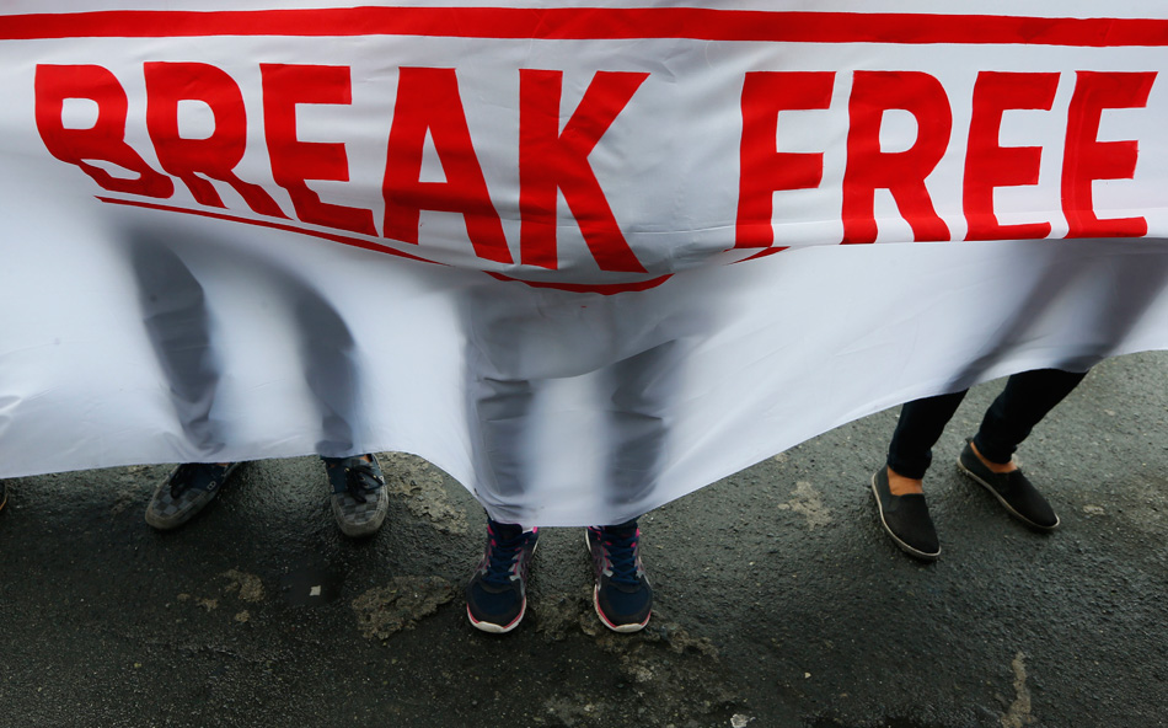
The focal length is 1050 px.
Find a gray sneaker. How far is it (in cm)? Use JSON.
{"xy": [187, 493], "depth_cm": 202.9}
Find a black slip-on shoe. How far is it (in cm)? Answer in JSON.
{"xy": [1010, 491], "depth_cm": 212.6}
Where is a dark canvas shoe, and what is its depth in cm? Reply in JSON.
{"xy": [502, 578], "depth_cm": 183.1}
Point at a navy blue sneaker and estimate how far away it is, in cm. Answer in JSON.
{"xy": [620, 577], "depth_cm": 184.8}
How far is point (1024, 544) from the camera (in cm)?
206.4
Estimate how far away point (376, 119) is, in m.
1.259
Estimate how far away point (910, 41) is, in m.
1.297
